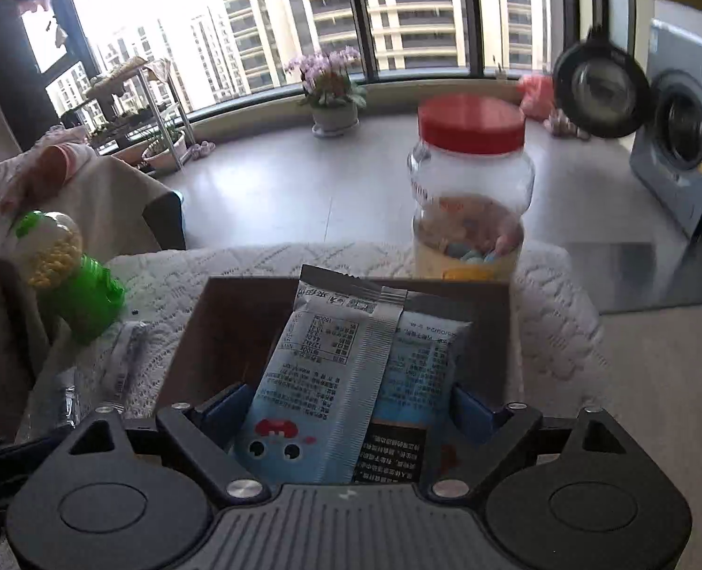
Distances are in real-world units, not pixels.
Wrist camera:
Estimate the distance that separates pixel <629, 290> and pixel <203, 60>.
roughly 9.0 feet

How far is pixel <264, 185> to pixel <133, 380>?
roughly 4.9 feet

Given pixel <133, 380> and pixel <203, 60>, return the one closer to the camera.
pixel <133, 380>

